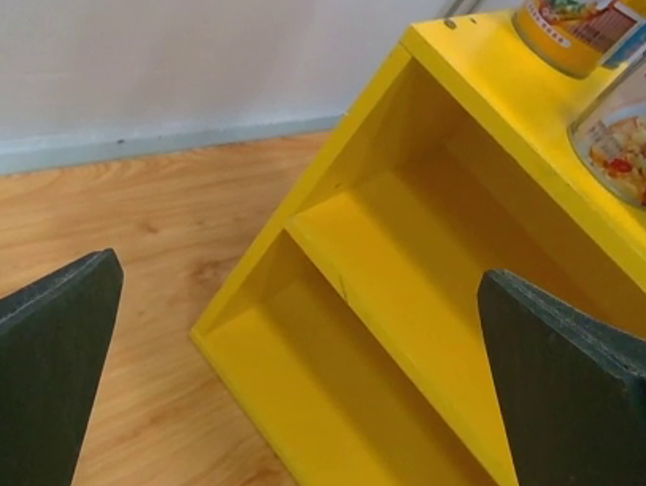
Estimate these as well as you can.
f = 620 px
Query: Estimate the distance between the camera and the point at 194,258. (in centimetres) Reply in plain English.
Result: The distance from the camera to the point at 194,258 comes out to 60.6 cm.
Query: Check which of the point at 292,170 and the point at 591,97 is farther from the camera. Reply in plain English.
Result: Of the point at 292,170 and the point at 591,97, the one sitting further away is the point at 292,170.
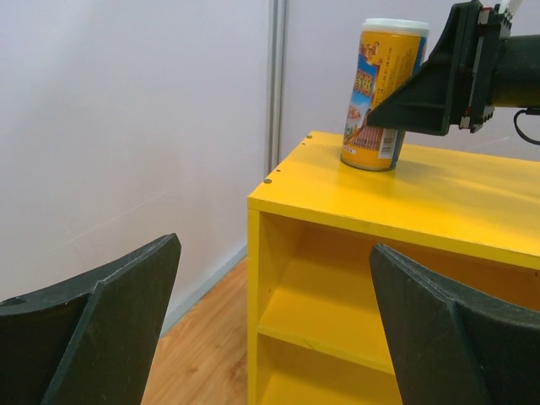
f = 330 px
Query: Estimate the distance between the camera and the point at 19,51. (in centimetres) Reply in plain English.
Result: The distance from the camera to the point at 19,51 comes out to 31.7 cm.
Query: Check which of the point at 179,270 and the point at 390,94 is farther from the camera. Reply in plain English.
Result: Of the point at 179,270 and the point at 390,94, the one sitting further away is the point at 179,270.
